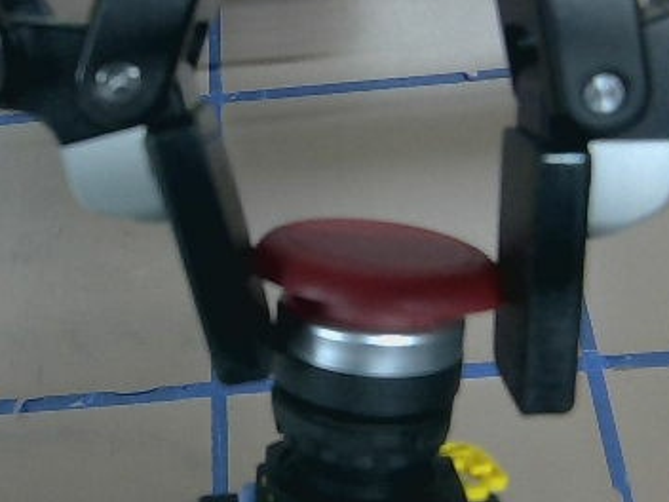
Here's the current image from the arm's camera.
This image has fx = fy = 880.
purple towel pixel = no purple towel in view
button (x, y) = x=377, y=270
